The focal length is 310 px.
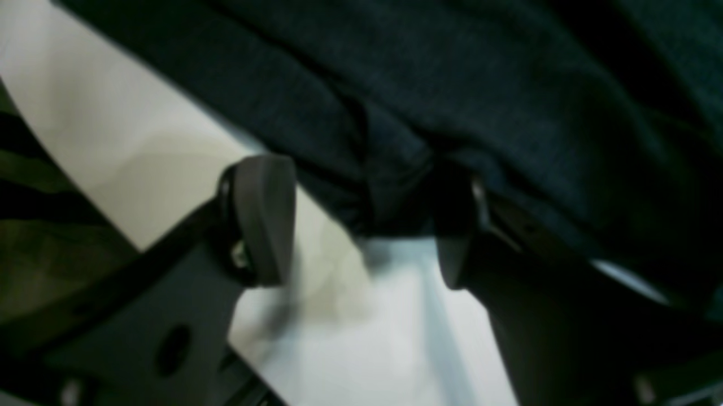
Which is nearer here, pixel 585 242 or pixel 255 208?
pixel 255 208

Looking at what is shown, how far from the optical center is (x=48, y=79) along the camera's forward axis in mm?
164

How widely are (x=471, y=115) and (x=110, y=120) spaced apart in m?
0.18

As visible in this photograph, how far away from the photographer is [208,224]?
77mm

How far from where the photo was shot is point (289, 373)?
0.466ft

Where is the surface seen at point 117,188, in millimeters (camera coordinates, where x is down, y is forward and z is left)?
(-8, 154, 123)

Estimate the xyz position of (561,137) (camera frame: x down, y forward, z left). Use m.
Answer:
(-0.027, 0.127, -0.082)

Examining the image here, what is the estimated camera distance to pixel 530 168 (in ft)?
0.41

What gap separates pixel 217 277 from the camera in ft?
0.26

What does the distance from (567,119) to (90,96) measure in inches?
9.13

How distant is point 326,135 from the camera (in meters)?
0.13

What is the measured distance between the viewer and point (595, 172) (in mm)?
126

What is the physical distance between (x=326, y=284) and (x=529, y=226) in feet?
0.32

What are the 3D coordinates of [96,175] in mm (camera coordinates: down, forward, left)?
(-14, 156, 135)

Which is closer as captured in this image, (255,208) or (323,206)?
(255,208)

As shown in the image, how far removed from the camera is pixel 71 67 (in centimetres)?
16.4

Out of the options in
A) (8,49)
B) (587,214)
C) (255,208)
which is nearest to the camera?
(255,208)

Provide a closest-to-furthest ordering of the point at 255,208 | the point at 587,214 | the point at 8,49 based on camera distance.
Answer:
the point at 255,208 < the point at 587,214 < the point at 8,49

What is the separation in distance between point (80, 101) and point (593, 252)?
0.26 meters

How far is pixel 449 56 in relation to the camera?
0.13 m

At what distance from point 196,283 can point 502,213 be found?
7.5cm

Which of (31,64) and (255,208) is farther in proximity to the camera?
(31,64)

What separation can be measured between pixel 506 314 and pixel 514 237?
0.02m
